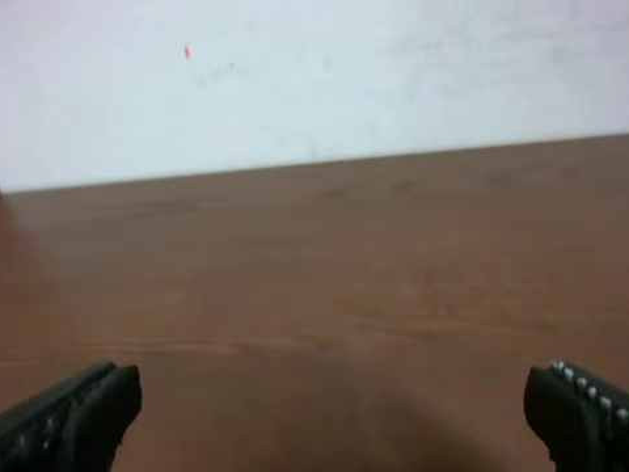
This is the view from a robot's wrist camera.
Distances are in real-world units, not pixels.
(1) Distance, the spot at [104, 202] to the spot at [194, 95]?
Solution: Roughly 19.6 cm.
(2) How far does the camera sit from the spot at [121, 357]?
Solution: Roughly 35.0 cm.
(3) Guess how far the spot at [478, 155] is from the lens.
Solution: Roughly 57.0 cm.
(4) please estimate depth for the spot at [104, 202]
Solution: Roughly 60.6 cm.
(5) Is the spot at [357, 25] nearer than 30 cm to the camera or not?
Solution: No.
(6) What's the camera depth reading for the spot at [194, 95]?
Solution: Roughly 58.8 cm.
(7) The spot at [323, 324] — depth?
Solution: Roughly 34.7 cm.
